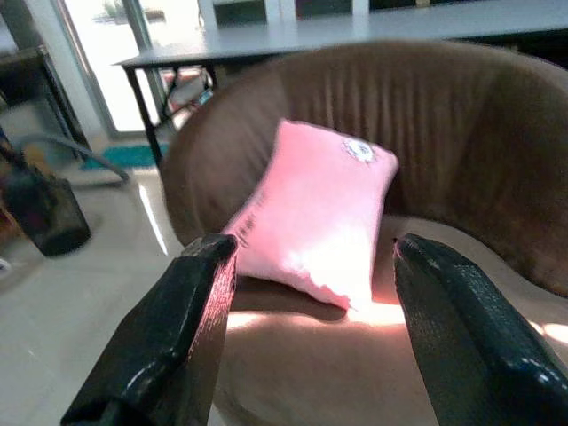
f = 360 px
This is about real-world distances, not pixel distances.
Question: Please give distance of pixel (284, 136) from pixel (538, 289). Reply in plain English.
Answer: 57.1 cm or so.

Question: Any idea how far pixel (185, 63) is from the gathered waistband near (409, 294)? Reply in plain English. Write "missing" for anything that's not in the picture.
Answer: missing

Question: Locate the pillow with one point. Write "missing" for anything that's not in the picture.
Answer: (312, 210)

